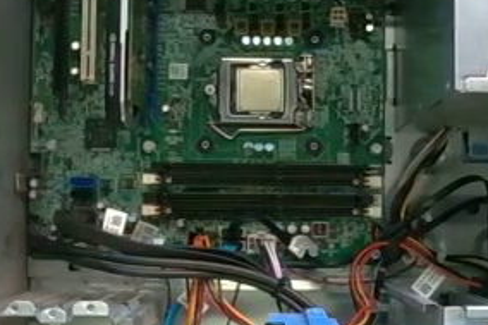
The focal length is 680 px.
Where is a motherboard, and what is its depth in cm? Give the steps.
Position in the image: (210, 64)
Edge pixels: (33, 75), (383, 98)
Apparent size = sqrt((383 - 33)^2 + (98 - 75)^2) = 351 px
Physical size ≈ 24.1 cm
Depth = focal length * physical size / apparent size = 680 * 24.1 / 351 = 46.7 cm
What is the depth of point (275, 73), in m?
0.468
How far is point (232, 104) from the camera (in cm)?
46.6
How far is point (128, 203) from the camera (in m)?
0.461
